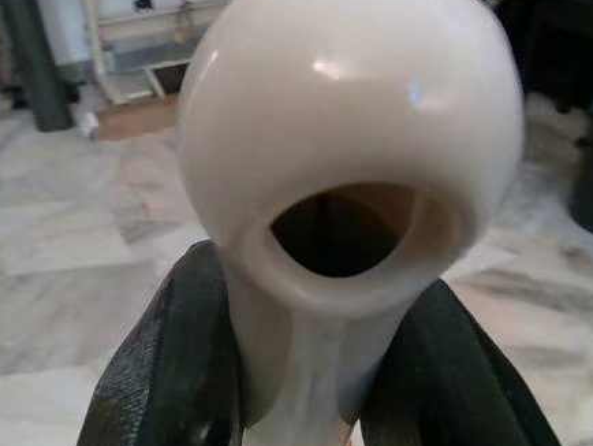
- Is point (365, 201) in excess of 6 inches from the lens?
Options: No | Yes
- No
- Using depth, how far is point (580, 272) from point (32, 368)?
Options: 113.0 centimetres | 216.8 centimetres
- 113.0 centimetres
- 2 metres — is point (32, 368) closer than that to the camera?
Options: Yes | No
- Yes
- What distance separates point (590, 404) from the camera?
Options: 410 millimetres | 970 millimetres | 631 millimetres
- 970 millimetres
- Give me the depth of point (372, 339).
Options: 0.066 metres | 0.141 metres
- 0.066 metres
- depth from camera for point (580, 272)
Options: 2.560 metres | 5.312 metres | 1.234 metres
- 1.234 metres
